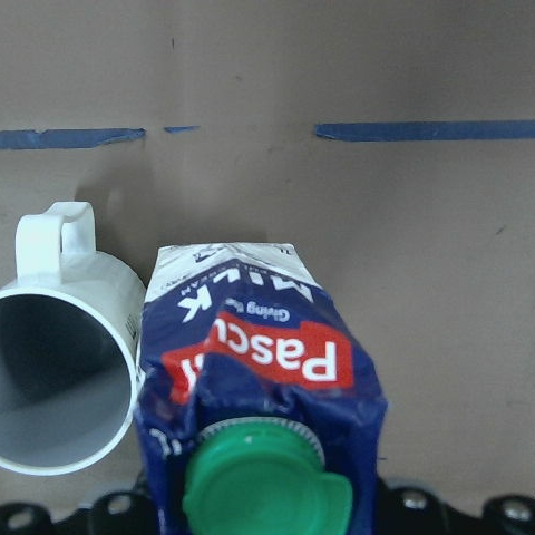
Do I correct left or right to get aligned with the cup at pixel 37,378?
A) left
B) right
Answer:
A
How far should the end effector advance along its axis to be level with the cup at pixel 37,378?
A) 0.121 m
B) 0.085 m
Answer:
A
